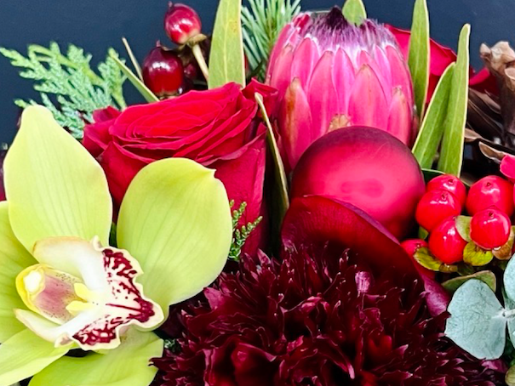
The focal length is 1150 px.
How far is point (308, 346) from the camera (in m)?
0.358
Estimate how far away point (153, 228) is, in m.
0.398
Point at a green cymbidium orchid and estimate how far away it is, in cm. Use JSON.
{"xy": [77, 266], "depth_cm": 38.6}
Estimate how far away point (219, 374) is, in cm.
36.1
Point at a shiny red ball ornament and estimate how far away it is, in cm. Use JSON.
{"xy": [363, 175], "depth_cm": 38.5}
